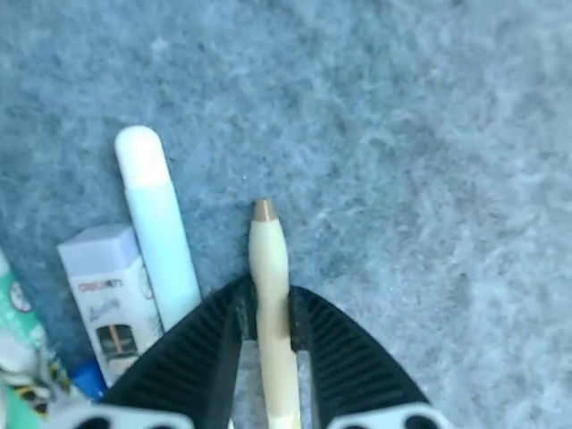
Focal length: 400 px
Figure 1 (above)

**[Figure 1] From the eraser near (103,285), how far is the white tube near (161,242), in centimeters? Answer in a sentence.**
As the crow flies, the eraser near (103,285) to the white tube near (161,242) is 1.7 centimetres.

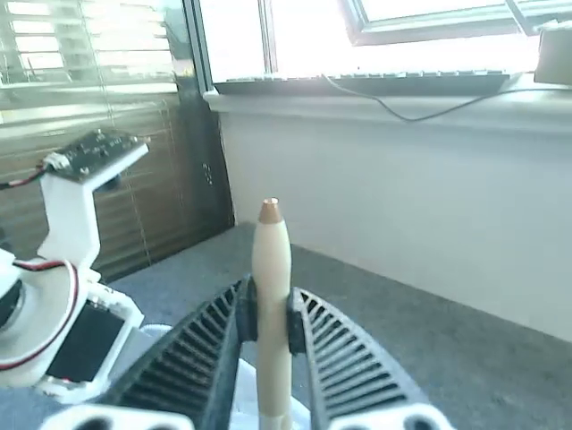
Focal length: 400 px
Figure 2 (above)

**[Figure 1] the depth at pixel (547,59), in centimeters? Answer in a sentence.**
In camera coordinates, pixel (547,59) has a depth of 10.3 centimetres.

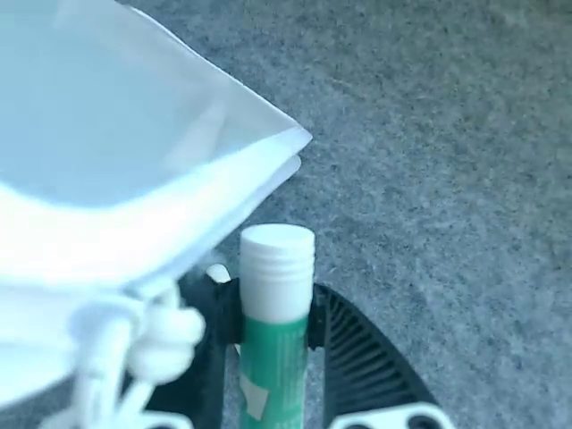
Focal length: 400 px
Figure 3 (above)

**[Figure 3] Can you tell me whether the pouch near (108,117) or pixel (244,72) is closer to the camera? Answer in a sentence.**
Depth-wise, of the pouch near (108,117) and pixel (244,72), the nearer is the pouch near (108,117).

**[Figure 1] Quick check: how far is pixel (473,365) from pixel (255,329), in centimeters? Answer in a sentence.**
As the crow flies, pixel (473,365) to pixel (255,329) is 7.1 centimetres.

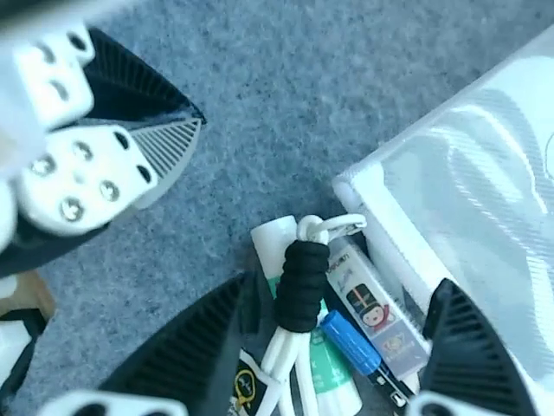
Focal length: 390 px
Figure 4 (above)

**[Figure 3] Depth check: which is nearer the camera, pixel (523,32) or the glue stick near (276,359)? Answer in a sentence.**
The nearer to the camera, of pixel (523,32) and the glue stick near (276,359), is the glue stick near (276,359).

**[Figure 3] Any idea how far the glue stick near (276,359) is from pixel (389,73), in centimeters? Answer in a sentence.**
The glue stick near (276,359) and pixel (389,73) are 19.0 centimetres apart.

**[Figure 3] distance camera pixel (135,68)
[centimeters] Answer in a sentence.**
The depth of pixel (135,68) is 22.4 centimetres.

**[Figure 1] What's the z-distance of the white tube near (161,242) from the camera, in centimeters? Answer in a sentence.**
In camera coordinates, the white tube near (161,242) has a depth of 10.4 centimetres.

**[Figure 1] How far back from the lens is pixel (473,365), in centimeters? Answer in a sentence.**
Seen from the camera, pixel (473,365) lies at a depth of 12.9 centimetres.

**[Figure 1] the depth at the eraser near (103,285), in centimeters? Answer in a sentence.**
Seen from the camera, the eraser near (103,285) lies at a depth of 10.0 centimetres.

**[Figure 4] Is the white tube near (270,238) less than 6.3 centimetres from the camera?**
no

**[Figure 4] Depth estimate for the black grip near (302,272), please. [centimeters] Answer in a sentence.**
The black grip near (302,272) has a depth from the camera of 13.6 centimetres.

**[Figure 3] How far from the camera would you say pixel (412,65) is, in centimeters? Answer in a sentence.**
The depth of pixel (412,65) is 24.5 centimetres.

